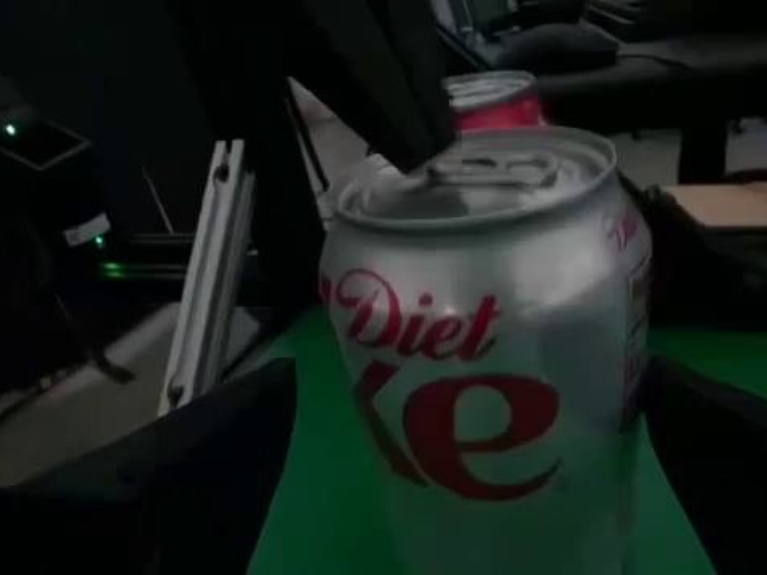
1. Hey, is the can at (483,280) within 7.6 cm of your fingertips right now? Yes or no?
Yes
